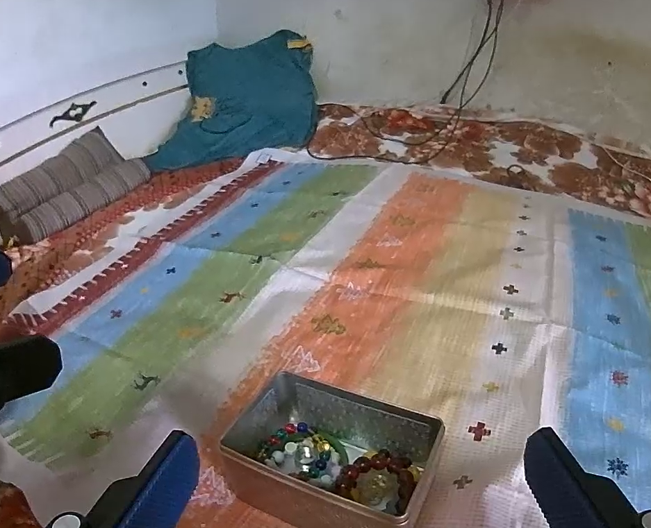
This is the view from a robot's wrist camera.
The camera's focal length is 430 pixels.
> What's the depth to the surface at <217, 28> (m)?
Approximately 1.325 m
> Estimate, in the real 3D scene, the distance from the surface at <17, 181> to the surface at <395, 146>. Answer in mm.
Approximately 905 mm
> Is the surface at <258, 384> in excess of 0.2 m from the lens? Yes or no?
Yes
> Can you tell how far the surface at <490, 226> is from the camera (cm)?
Approximately 65.9 cm
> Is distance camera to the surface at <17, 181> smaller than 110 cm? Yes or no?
Yes
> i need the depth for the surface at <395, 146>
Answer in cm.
Approximately 99.3 cm
